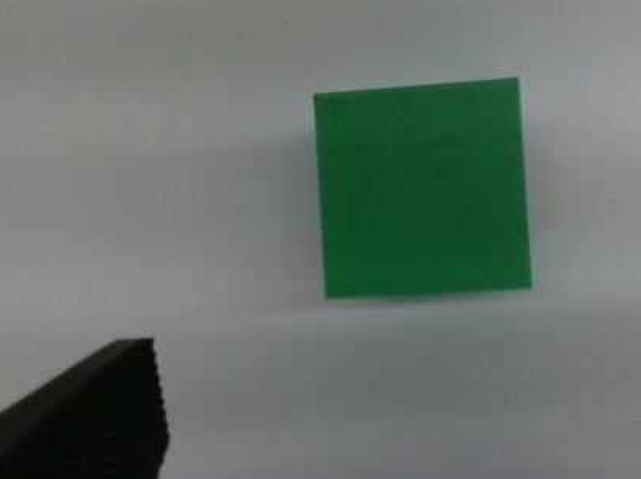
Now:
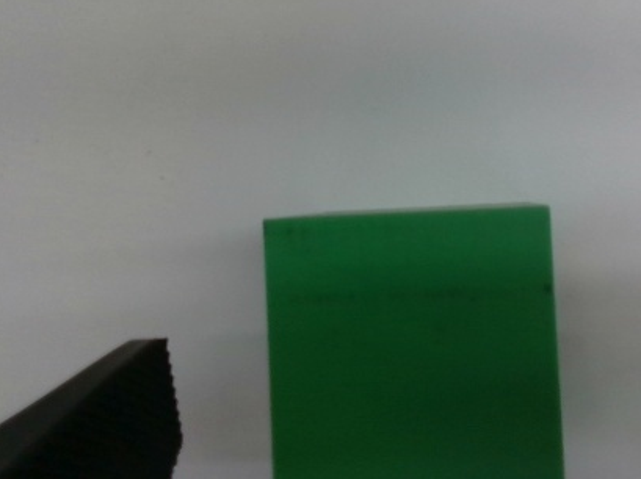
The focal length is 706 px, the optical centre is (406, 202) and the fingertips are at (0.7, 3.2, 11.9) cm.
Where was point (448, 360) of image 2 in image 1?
[443, 188]
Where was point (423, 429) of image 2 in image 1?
[427, 237]
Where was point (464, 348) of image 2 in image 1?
[455, 179]
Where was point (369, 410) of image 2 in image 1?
[389, 225]
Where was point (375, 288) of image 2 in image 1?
[393, 140]
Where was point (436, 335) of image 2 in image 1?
[435, 171]
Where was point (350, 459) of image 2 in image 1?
[377, 259]
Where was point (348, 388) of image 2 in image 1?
[375, 210]
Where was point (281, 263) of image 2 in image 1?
[327, 125]
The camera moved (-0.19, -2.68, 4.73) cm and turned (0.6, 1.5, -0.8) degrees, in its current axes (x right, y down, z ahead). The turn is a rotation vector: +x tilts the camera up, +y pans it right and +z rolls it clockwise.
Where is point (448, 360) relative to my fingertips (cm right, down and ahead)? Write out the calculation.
In image 1: (443, 188)
Lens distortion: small
With the camera's turn undone = (443, 188) rotated by (-0.6, -1.5, 0.8) degrees = (425, 196)
Shift in y = 196 - 360 = -164 px
Pixels from centre = 196 - 202 = -6 px
Depth = (focal length · move down - pixels from centre · move ahead) / shift = (706 · (-2.68) - (-6) · 4.73) / (-164) = (-1892.08 - (-28.38)) / (-164) = -1863.7 / (-164) = 11.4 cm
Right of the camera = (x - centre x) · depth / focal length = (448 - 406) · 11.4 / 706 = 0.7 cm
Down from the camera = (y - centre y) · depth / focal length = (360 - 202) · 11.4 / 706 = 2.6 cm
Offset = (right, down, depth) - fingertips = (0.7, 2.6, 11.4) - (0.7, 3.2, 11.9) = (0.0, -0.6, -0.5) cm
Between the fingers? yes
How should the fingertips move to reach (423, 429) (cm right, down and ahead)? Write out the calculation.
In image 1: (427, 237)
Lens distortion: small
With the camera's turn undone = (427, 237) rotated by (-0.6, -1.5, 0.8) degrees = (408, 245)
Shift in y = 245 - 429 = -184 px
Pixels from centre = 245 - 202 = 43 px
Depth = (focal length · move down - pixels from centre · move ahead) / shift = (706 · (-2.68) - 43 · 4.73) / (-184) = (-1892.08 - 203.39) / (-184) = -2095.47 / (-184) = 11.4 cm
Right of the camera = (x - centre x) · depth / focal length = (423 - 406) · 11.4 / 706 = 0.3 cm
Down from the camera = (y - centre y) · depth / focal length = (429 - 202) · 11.4 / 706 = 3.7 cm
Offset = (right, down, depth) - fingertips = (0.3, 3.7, 11.4) - (0.7, 3.2, 11.9) = (-0.4, 0.5, -0.5) cm
Between the fingers? yes
